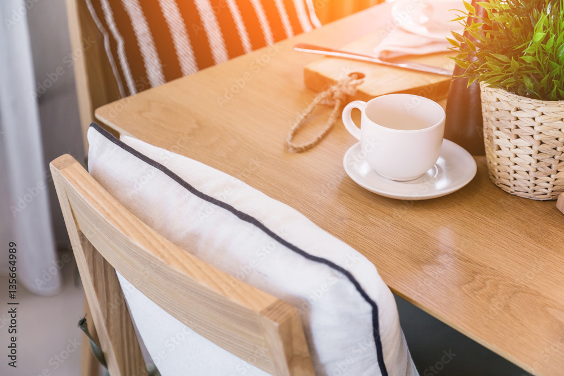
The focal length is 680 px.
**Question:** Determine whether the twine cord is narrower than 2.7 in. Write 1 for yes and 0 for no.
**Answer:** 1

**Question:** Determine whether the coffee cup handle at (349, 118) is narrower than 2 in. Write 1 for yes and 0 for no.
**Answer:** 1

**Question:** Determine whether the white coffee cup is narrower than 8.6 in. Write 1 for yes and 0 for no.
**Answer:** 1

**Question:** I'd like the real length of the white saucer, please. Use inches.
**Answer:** 5.5 in

